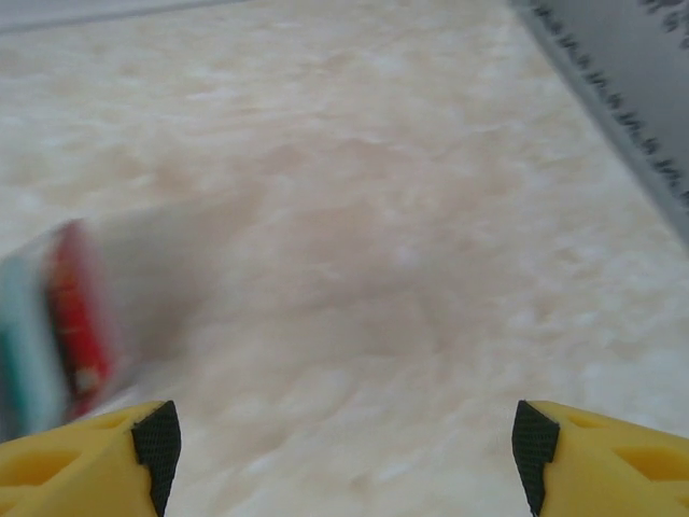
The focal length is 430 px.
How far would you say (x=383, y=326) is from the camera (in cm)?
25.8

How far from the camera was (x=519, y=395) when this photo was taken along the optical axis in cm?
23.8

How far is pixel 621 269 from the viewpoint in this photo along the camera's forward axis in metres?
0.278

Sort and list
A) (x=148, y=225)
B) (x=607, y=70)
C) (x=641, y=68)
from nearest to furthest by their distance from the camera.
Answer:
(x=148, y=225) < (x=641, y=68) < (x=607, y=70)

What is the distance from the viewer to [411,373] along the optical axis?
245 millimetres

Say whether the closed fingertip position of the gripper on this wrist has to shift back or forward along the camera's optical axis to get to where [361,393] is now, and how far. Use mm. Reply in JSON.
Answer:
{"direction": "forward", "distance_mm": 146}

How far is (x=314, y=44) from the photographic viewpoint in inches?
15.40

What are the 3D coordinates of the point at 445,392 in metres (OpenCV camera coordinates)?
(0.057, 0.073, 0.239)

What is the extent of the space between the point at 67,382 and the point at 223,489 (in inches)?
3.65

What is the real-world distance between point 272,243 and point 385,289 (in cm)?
8.2

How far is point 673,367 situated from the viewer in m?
0.246

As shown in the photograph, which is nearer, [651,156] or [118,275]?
[118,275]

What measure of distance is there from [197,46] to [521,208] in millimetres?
321

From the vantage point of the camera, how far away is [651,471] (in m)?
0.069

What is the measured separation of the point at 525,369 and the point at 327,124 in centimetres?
23.2

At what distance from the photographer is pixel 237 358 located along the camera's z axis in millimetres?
249

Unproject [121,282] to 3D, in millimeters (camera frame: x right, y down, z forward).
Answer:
(-145, 13, 272)

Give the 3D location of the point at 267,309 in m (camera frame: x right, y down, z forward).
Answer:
(-0.048, 0.029, 0.264)

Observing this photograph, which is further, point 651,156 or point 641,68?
point 641,68

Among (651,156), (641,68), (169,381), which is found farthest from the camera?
(641,68)

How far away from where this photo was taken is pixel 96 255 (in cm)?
28.1

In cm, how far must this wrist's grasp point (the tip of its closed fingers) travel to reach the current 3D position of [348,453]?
14.6

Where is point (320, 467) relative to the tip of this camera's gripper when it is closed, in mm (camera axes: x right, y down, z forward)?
(-13, 72, 127)

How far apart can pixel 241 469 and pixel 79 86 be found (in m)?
0.345

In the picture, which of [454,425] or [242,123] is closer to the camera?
[454,425]

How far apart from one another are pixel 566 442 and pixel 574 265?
0.781 ft

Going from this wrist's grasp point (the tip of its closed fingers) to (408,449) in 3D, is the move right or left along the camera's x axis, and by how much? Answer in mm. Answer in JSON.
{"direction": "right", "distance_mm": 33}
